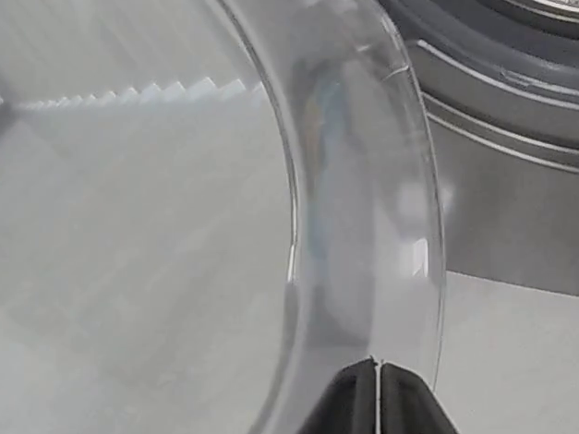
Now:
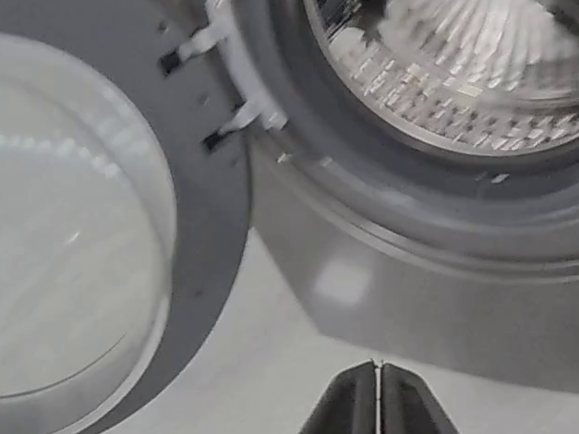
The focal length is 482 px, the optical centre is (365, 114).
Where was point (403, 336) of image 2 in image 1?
[530, 260]
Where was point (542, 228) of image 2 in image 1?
out of view
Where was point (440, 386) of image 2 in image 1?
[570, 316]
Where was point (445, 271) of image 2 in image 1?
out of view
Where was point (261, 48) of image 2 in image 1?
out of view
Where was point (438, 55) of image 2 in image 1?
out of view
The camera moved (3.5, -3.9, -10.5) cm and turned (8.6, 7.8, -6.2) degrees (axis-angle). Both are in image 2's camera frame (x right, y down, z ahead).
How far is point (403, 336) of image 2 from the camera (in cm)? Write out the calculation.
Match in image 1: (530, 260)
Lens distortion: too large to triangulate
Estimated depth ≈ 58.3 cm
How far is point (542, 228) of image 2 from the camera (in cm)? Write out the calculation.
Match in image 1: out of view, so can't triangulate
Estimated depth ≈ 38.0 cm
